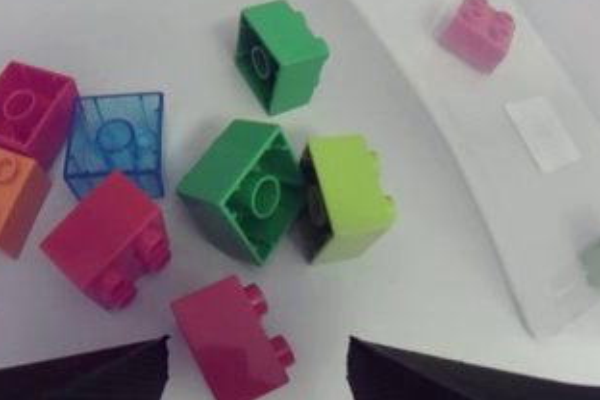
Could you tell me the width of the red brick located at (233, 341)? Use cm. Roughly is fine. approximately 2 cm
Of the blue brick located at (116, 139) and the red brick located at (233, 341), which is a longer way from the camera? the blue brick
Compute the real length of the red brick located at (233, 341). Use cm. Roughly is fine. approximately 3 cm
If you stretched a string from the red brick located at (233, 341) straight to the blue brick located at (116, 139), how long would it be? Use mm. approximately 75 mm
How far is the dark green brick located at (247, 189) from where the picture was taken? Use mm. approximately 126 mm
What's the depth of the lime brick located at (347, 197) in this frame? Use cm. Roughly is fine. approximately 13 cm
